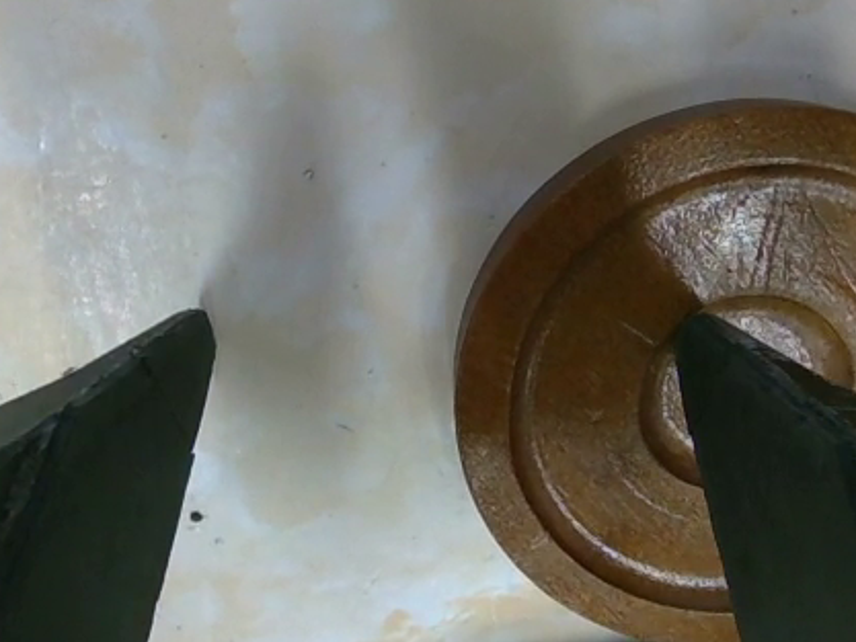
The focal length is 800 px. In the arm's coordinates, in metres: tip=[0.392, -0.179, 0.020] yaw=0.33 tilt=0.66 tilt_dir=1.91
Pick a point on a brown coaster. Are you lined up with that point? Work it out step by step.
Brown coaster: pixel (594, 355)
Going straight down, the gripper lands at: (444, 329)
Offset right in the image ≈ 0.027 m
Offset up in the image ≈ -0.003 m
Image right, in the arm's axes = (cos(yaw), sin(yaw)) = (cos(0.33), sin(0.33)) = (0.946, 0.324)
Image up, in the arm's axes = (-sin(yaw), cos(yaw)) = (-0.324, 0.946)
Move = offset right * image right + offset up * image up = 0.027 * (0.946, 0.324) + (-0.003) * (-0.324, 0.946) = (0.027, 0.006) m
Goal = tip + move = (0.392, -0.179) + (0.027, 0.006) = (0.419, -0.173) m
Distance to move = sqrt(0.027^2 + 0.006^2) = 0.028 m
Lined up (within 0.02 m)? 0.028 >= 0.02, so no
